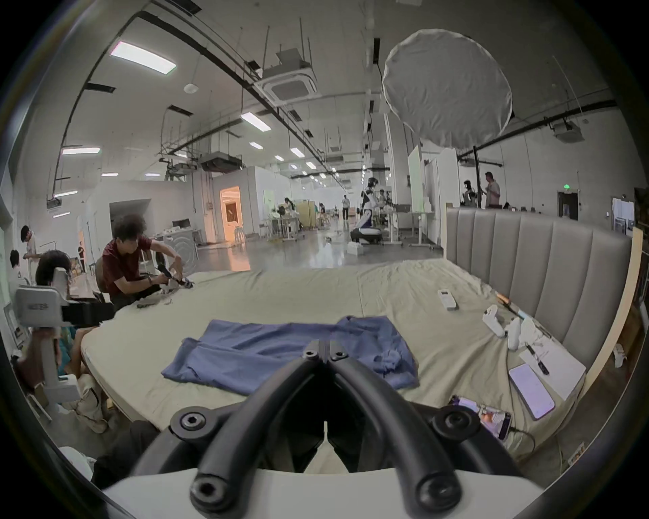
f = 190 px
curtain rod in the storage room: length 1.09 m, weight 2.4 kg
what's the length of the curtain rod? 1.09 m
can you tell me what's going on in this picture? a black gripper is held over a bed with a blue piece of clothing laid on it, in a big white room where people and equipment are around.
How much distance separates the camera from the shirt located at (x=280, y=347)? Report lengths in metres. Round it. 0.5
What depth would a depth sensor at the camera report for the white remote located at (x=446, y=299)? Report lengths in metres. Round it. 0.6
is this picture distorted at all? yes, it has a strong fisheye look with curved lines and dark corners.
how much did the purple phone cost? can't tell from a photo
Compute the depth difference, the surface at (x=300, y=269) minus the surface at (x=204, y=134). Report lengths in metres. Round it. -3.0
